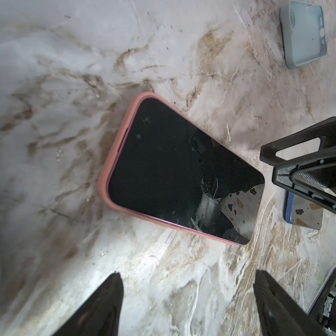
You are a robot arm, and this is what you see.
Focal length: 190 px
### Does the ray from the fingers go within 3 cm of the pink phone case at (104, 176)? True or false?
False.

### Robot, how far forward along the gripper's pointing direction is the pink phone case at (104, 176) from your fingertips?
~3.8 cm.

